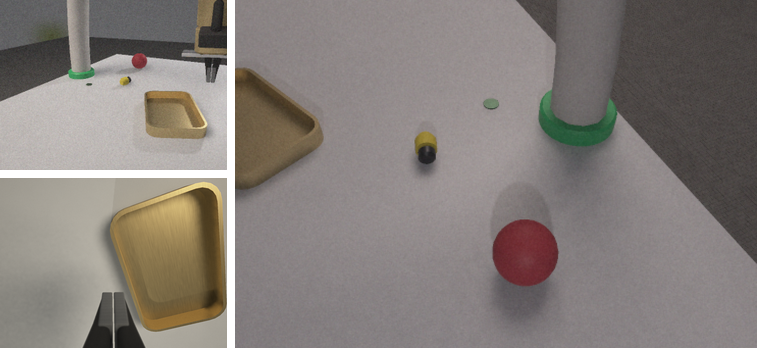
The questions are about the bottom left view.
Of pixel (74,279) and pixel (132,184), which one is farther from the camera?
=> pixel (74,279)
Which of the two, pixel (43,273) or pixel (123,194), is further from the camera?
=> pixel (43,273)
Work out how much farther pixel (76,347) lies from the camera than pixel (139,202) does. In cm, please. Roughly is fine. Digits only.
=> 9
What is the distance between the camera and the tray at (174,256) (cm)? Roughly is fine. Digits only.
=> 17
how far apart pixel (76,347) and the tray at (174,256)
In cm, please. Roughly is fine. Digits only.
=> 22
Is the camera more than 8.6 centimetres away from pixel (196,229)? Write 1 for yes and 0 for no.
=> 1
